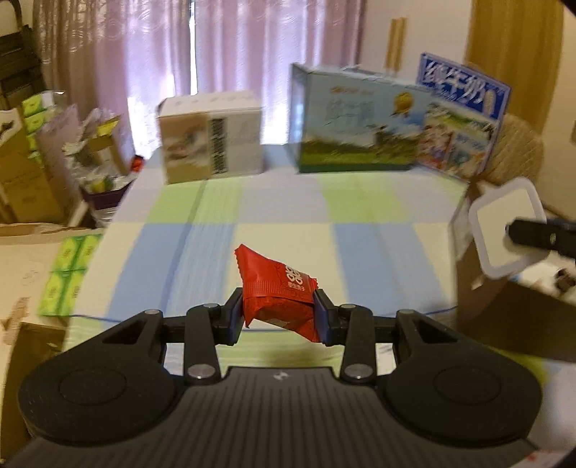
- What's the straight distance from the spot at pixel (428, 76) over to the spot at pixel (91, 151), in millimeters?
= 1073
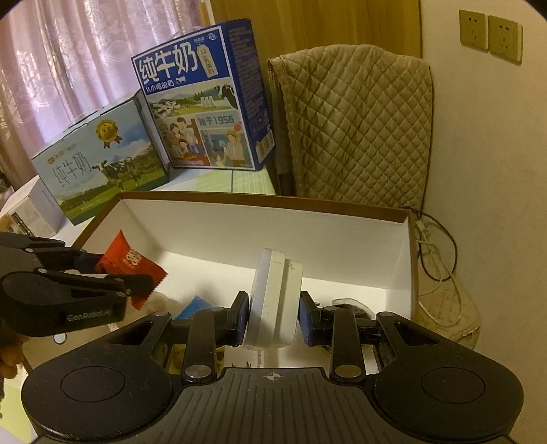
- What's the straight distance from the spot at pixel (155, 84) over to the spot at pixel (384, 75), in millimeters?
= 489
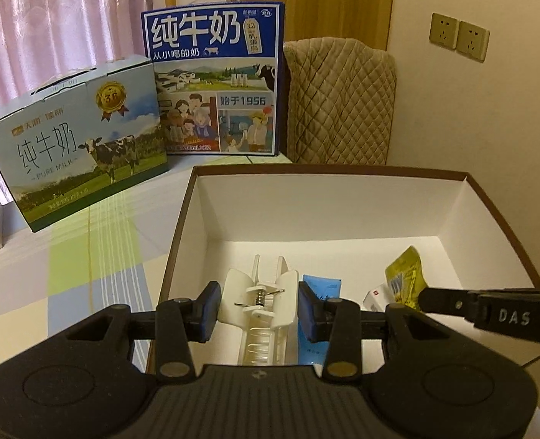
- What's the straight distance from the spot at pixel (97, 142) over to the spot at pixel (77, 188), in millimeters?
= 84
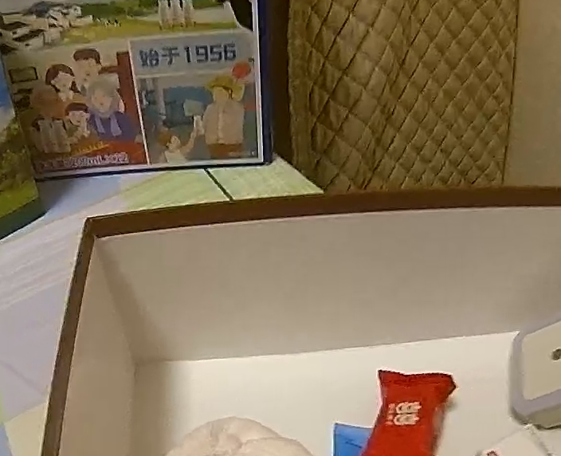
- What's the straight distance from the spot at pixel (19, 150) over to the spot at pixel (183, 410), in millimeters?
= 247
